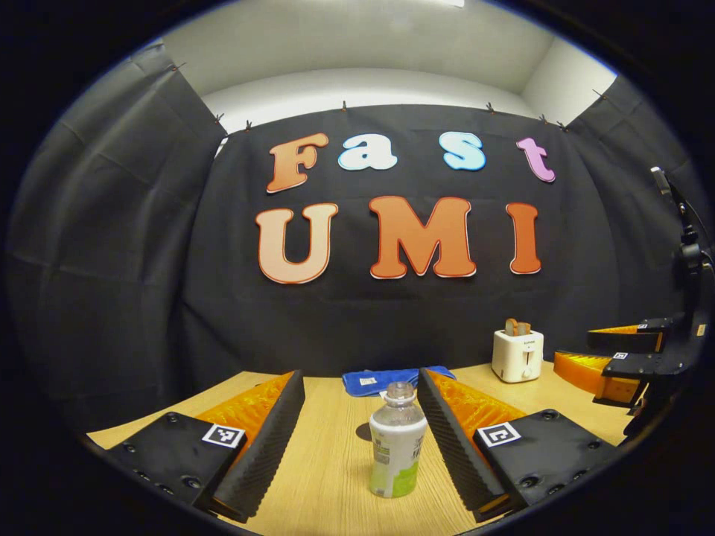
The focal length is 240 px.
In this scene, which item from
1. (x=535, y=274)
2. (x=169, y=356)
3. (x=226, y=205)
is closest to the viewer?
(x=169, y=356)

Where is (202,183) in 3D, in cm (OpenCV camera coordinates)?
(-72.5, -45.4, 87.9)

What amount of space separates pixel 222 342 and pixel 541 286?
3.848ft

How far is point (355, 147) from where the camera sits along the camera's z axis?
875 mm

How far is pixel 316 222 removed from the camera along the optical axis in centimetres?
77.4

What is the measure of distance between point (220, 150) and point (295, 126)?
44.3 cm

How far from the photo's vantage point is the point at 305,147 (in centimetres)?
91.4

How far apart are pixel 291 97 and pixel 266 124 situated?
1.494 feet

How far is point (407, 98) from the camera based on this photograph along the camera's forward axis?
1.020 meters

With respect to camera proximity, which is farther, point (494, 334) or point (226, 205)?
point (226, 205)

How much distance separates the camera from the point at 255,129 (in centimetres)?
101.9

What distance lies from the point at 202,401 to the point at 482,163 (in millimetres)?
1261

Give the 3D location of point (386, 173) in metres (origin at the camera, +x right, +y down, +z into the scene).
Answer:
(0.104, -0.392, 0.805)

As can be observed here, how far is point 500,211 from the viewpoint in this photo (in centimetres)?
71.4

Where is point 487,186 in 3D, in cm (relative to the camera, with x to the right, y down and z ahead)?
(47.8, -34.4, 73.6)

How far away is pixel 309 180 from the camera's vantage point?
84.4 centimetres

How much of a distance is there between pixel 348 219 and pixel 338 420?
0.656 metres

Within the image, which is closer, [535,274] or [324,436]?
[324,436]

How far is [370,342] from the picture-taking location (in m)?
0.715

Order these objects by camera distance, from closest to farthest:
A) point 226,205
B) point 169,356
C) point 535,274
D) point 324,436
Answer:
point 324,436 < point 169,356 < point 535,274 < point 226,205

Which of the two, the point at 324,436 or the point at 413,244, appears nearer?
the point at 324,436

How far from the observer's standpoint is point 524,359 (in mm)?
481

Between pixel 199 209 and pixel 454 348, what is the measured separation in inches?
46.41
